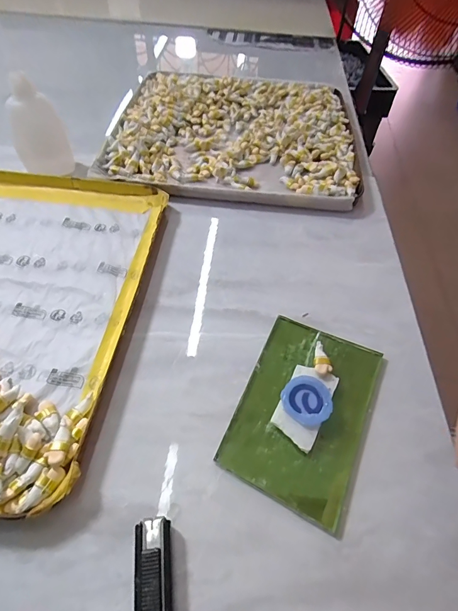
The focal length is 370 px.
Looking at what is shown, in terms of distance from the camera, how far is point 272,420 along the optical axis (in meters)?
0.196

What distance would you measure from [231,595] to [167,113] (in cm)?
39.7

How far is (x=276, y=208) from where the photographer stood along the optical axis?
31.5cm

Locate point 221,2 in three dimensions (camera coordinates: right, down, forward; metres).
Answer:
(-0.014, -0.602, 0.728)

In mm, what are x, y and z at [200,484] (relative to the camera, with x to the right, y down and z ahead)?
(-14, 88, 181)

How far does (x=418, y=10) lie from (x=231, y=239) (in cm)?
54.3

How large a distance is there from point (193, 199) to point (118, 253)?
0.286 ft

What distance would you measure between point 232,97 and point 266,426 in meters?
0.377

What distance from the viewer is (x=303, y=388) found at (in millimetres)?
206

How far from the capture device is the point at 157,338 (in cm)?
23.3

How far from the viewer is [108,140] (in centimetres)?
34.3

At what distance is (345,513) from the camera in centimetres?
17.5

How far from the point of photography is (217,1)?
28.68 inches

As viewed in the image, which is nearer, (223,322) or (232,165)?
(223,322)

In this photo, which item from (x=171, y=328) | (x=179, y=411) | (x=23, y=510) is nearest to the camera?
(x=23, y=510)

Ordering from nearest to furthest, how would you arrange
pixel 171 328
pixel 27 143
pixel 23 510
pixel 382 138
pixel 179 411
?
pixel 23 510, pixel 179 411, pixel 171 328, pixel 27 143, pixel 382 138

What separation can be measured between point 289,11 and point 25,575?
910 millimetres

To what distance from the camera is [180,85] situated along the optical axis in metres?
0.420

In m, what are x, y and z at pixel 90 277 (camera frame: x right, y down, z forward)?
(-0.096, -0.019, 0.254)

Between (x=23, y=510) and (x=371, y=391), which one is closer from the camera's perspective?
(x=23, y=510)

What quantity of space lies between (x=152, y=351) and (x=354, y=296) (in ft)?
0.477

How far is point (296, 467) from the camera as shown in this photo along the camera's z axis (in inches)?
7.21

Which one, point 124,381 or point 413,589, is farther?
point 124,381
